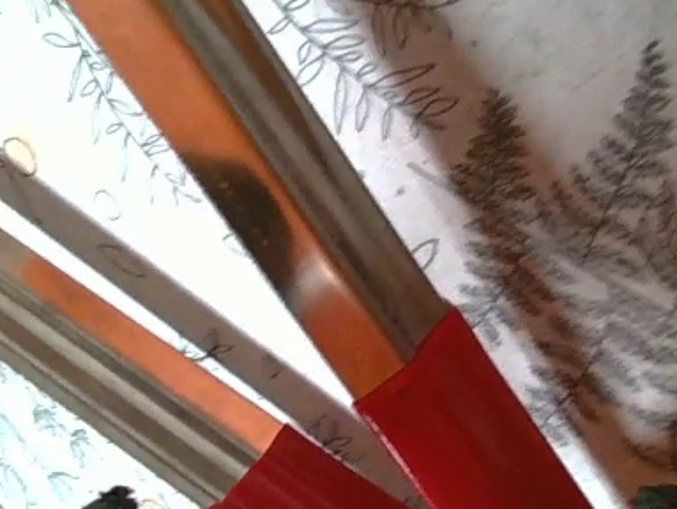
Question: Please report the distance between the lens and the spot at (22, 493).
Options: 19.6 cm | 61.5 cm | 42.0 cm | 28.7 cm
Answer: 19.6 cm

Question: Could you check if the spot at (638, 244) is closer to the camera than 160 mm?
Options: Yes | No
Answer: Yes

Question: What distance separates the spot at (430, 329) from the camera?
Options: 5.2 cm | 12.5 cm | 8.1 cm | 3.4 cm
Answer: 8.1 cm

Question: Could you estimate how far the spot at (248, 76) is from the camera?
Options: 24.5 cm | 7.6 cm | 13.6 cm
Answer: 7.6 cm

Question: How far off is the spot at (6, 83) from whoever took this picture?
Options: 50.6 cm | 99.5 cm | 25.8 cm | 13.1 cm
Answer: 13.1 cm

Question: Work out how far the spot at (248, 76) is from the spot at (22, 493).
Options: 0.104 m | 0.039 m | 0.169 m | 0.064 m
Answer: 0.169 m

